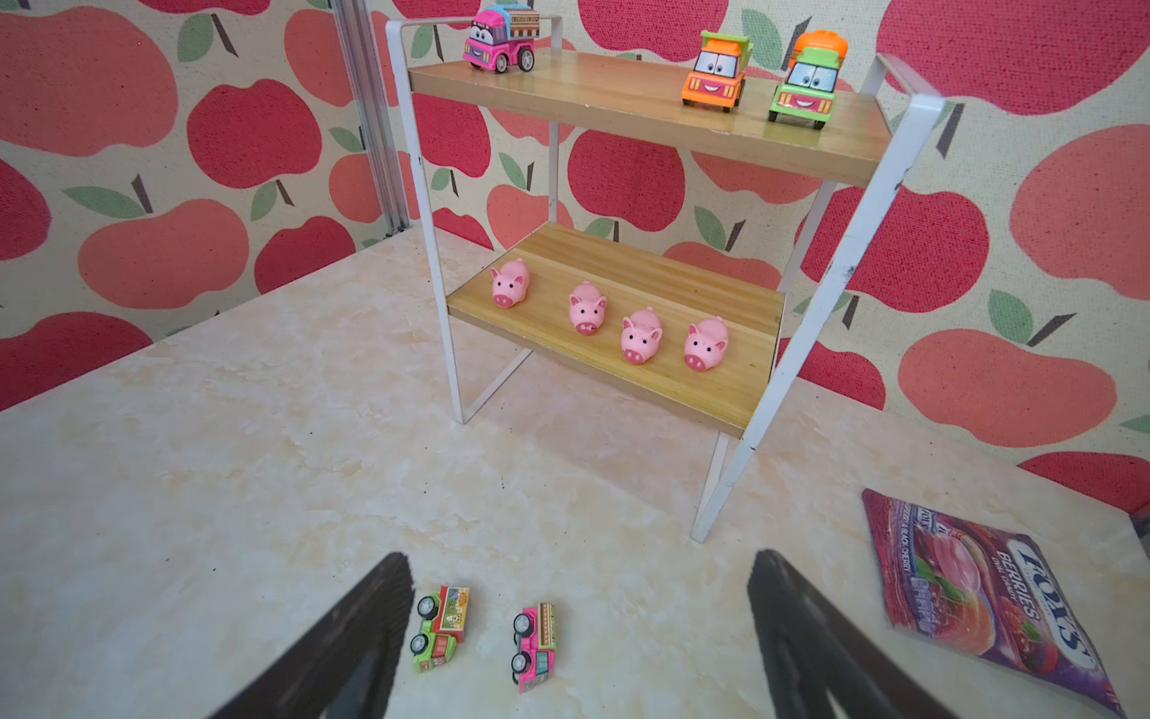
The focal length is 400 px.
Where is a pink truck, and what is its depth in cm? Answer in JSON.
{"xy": [505, 28], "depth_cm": 26.2}
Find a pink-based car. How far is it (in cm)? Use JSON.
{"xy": [533, 662], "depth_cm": 29.0}
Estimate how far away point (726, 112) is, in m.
0.226
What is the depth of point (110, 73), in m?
0.470
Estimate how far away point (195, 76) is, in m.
0.533
